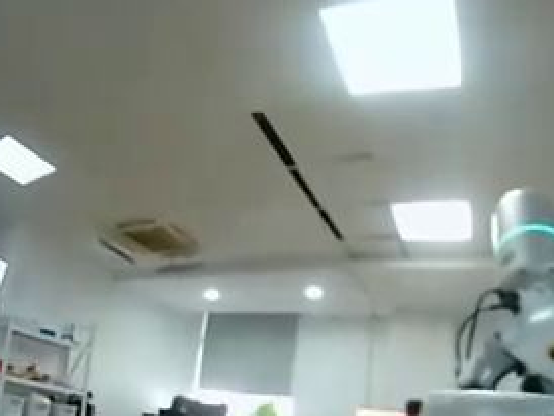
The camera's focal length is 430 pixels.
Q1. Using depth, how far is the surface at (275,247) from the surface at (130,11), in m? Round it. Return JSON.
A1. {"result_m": 2.8}

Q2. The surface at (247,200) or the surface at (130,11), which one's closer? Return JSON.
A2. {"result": "surface at (130,11)"}

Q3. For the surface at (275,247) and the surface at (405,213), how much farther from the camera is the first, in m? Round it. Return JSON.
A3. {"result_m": 1.0}

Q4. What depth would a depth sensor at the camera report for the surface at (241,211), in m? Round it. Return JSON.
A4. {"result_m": 3.7}

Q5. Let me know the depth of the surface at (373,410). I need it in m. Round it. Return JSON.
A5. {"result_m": 4.3}

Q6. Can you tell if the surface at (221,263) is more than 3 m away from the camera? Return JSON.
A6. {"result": true}

